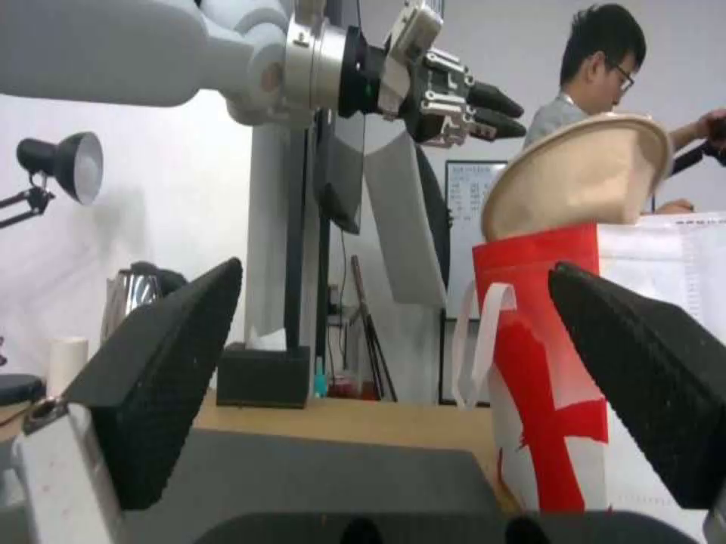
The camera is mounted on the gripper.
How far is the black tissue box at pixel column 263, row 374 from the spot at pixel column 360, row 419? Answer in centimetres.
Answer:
23.2 centimetres
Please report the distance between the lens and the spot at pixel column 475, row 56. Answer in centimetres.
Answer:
304.5 centimetres
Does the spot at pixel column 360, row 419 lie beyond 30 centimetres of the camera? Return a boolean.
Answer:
true
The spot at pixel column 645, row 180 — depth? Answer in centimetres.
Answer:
36.8 centimetres
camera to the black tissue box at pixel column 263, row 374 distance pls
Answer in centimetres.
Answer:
83.0 centimetres
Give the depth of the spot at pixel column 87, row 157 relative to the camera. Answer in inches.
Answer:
30.3 inches
